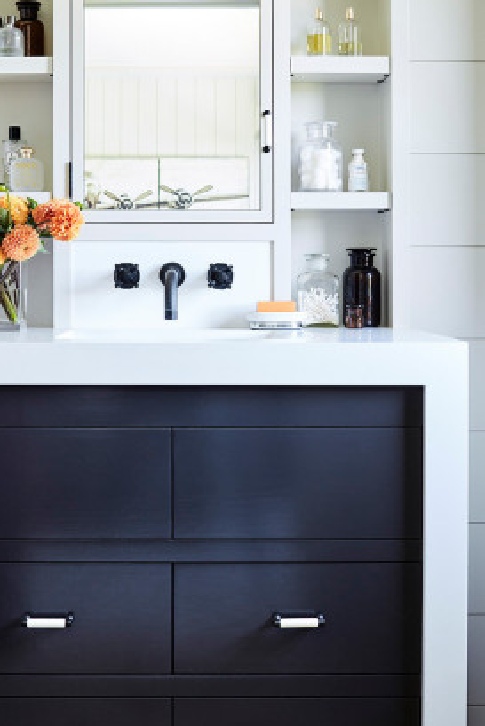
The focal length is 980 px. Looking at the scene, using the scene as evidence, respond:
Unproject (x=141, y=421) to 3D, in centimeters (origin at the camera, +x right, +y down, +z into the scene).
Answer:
(-19, 11, 184)

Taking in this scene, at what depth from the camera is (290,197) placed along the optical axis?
7.39 feet

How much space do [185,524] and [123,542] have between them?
0.12m

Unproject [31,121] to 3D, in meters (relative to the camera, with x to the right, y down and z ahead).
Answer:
(-0.51, -0.58, 2.30)

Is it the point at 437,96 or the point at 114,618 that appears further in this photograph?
the point at 437,96

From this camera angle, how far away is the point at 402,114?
89.1 inches

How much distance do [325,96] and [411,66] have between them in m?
0.21

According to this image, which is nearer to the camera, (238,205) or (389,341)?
(389,341)

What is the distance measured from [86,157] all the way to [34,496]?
2.67 ft

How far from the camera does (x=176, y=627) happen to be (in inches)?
74.1

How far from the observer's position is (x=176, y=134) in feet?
7.34

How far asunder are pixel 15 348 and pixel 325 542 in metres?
0.68

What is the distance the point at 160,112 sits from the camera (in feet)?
7.31

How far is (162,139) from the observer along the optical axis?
2.23 m

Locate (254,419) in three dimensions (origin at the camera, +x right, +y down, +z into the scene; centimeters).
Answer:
(2, 10, 186)

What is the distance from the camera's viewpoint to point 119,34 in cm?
219

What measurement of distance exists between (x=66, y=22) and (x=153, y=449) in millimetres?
1020

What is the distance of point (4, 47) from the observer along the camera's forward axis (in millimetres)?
2186

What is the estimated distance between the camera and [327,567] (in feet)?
6.23

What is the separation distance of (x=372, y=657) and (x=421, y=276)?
0.87m
